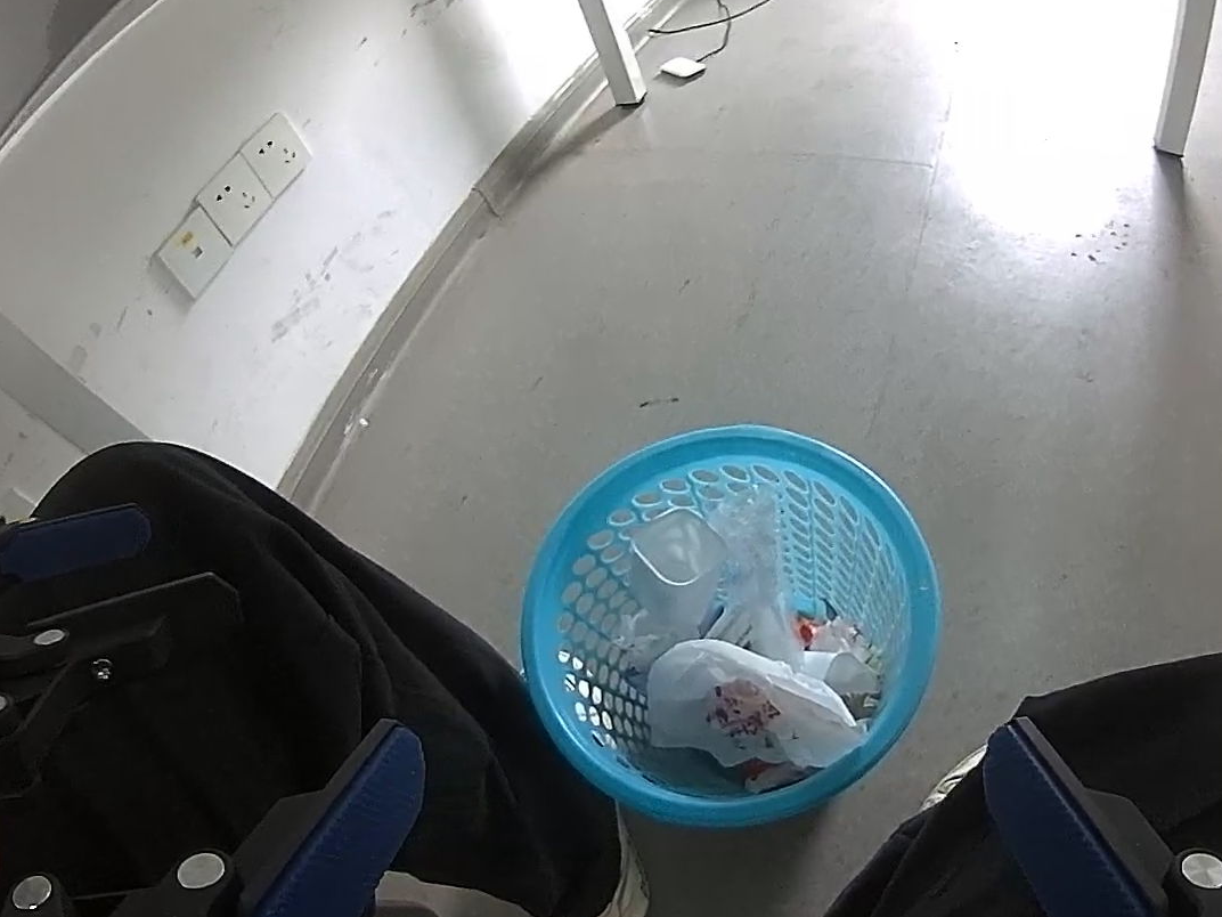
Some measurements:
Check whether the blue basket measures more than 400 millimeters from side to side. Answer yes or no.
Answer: No
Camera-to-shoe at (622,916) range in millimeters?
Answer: 530
